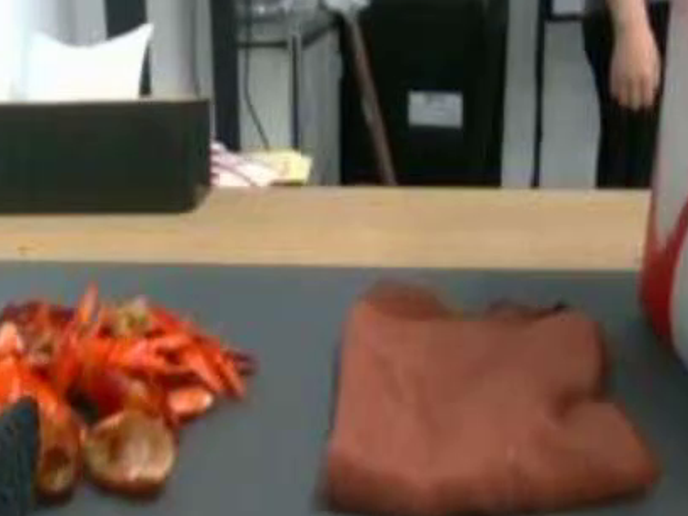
(1) Depth-wise, how much farther is the spot at pixel column 16, row 60 than the spot at pixel column 110, row 244? (Unit: mm) Answer in a sentence.
Solution: The spot at pixel column 16, row 60 is farther by 213 mm.
(2) Find the distance between the folded rust-red towel located at column 480, row 406 and the camera. (Unit: mm) Tell me briefly.
Solution: Approximately 350 mm.
(3) Find the depth of the spot at pixel column 516, row 120. (Unit: mm) Tell me briefly.
Solution: About 2863 mm from the camera.
(4) Which has the larger depth value, the spot at pixel column 274, row 46 or the spot at pixel column 68, row 180? Answer in a sentence.
Solution: That would be the spot at pixel column 274, row 46.
(5) The spot at pixel column 131, row 112 is less than 600 mm from camera, true? Write 1 for yes and 0 for no.
Solution: 0
(6) From where this photo was taken, how far away is the spot at pixel column 17, row 110? (Unit: mm) Tell me briefly.
Solution: Looks like 765 mm.
(7) Measure the spot at pixel column 274, row 46 to the spot at pixel column 110, row 244, straight line. (Unit: mm) Answer in a sentence.
Solution: That's roughly 1259 mm.
